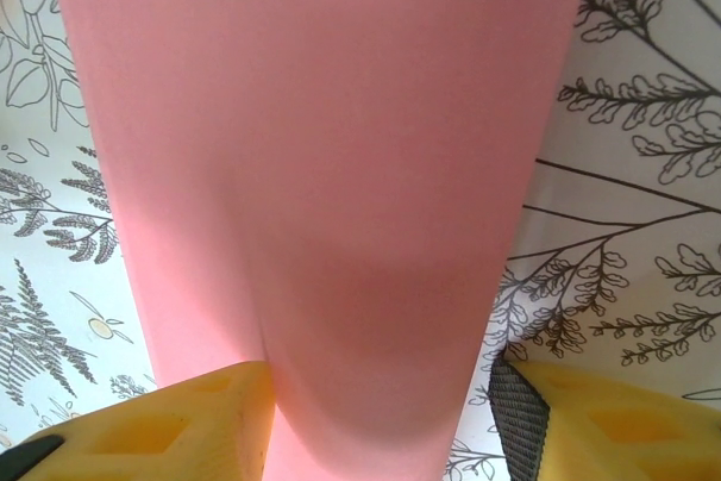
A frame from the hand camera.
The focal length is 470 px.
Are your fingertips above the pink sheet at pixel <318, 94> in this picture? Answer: No.
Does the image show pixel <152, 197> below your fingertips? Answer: No.
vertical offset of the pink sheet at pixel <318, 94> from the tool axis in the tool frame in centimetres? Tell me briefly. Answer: 5.7 cm up in the tool frame.
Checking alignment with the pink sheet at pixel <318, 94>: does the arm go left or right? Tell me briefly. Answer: Confirmed: left.
